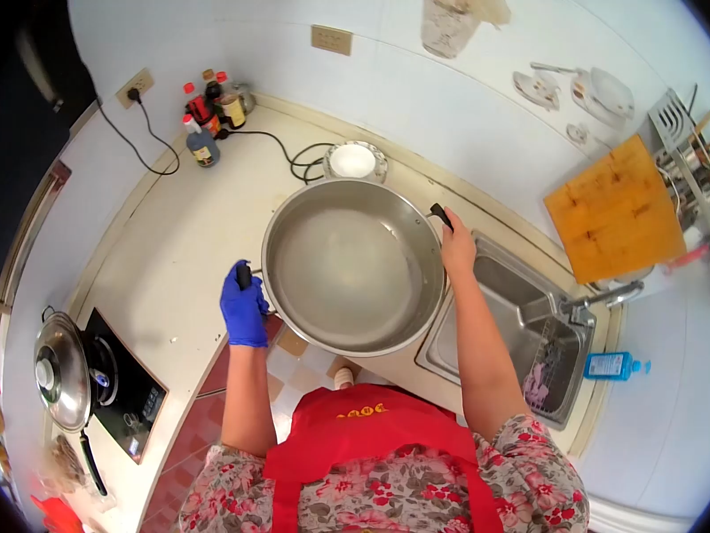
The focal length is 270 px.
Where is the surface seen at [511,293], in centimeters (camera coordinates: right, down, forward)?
(67.2, 11.6, 103.4)

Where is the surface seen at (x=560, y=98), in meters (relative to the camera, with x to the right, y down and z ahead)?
(0.425, -0.353, 0.366)

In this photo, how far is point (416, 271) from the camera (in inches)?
23.70

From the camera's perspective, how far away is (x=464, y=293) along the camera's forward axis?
42.6cm

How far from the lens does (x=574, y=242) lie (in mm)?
479

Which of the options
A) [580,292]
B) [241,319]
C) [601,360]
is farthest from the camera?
[580,292]

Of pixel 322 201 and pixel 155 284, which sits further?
pixel 155 284

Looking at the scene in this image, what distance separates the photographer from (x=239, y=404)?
12.43 inches

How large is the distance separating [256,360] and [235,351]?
0.033 meters

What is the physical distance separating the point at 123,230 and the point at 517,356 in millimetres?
1549

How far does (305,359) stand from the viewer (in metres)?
1.310

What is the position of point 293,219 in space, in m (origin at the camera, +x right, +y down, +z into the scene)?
(-0.132, -0.099, 0.569)

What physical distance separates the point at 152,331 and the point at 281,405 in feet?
2.672

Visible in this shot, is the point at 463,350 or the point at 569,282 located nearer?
the point at 463,350

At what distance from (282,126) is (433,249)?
26.16 inches

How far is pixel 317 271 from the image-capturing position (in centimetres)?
56.5

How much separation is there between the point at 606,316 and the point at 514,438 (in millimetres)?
962

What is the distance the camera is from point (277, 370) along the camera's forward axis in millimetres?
1307

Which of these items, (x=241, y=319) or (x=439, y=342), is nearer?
(x=241, y=319)

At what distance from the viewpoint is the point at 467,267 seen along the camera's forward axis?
17.72 inches

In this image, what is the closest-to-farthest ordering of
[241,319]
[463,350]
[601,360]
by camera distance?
[241,319] < [463,350] < [601,360]

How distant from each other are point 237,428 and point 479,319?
0.396 meters

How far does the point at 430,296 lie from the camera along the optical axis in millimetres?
531
